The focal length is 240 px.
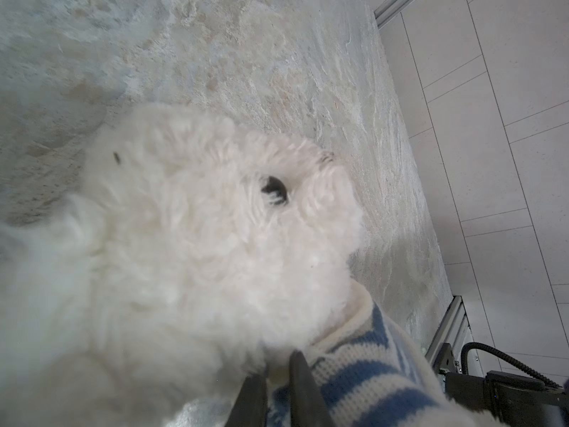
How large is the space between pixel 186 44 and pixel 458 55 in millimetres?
664

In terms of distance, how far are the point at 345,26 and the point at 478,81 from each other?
1.132 feet

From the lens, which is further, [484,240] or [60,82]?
[484,240]

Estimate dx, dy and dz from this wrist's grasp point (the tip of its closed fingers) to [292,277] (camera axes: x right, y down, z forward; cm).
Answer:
(0.6, -3.2, 0.3)

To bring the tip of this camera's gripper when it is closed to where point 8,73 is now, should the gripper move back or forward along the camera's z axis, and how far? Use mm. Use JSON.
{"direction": "forward", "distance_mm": 31}

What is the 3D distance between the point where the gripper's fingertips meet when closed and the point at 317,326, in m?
0.022

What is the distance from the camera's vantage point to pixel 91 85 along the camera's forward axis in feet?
0.482

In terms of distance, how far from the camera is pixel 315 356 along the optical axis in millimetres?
93

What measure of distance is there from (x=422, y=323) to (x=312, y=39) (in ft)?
1.560

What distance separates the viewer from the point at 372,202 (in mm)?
386

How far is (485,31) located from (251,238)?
760 mm

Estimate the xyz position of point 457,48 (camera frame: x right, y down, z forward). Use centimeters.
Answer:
(40.7, -36.0, 59.5)

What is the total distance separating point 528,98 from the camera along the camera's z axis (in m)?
0.526

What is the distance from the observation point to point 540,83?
0.514 meters

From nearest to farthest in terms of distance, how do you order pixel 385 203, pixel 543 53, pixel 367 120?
pixel 385 203 → pixel 367 120 → pixel 543 53

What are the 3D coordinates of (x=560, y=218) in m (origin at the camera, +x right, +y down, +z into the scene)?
(0.569, 0.011, 0.507)

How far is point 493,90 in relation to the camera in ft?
1.839

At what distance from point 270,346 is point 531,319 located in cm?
75.3

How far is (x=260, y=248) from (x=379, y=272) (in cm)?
31.0

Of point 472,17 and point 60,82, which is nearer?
point 60,82

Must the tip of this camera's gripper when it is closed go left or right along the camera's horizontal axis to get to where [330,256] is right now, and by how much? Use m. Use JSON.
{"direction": "right", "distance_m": 0.023}

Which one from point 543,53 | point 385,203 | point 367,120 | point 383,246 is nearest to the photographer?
point 383,246

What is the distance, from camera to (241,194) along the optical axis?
3.40 inches

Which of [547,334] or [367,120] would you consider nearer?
[367,120]

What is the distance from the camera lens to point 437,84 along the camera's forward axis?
0.625 m

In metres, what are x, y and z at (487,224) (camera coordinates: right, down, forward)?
(0.486, 0.026, 0.583)

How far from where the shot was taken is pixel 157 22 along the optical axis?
190 millimetres
